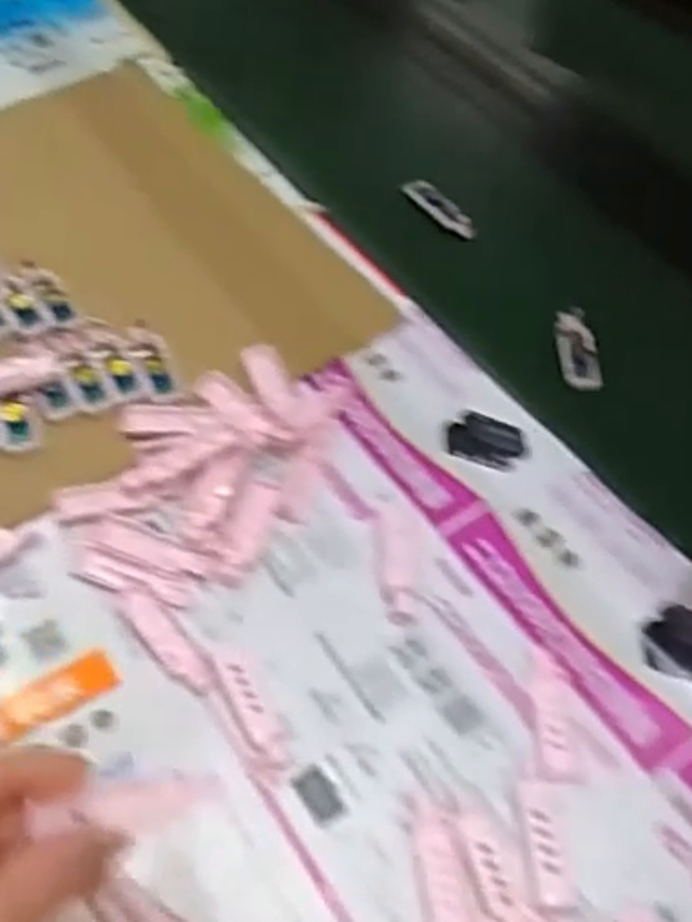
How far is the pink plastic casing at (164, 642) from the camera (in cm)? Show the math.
Edge pixels: (125, 590), (207, 692)
Real span ≈ 5.4 cm
Span in the image = √((207 - 125)² + (692 - 590)²) = 131 px
Focal length ≈ 1020 px
Depth = focal length × real span / span in the image = 1020 × 5.4 / 131 = 42.0 cm
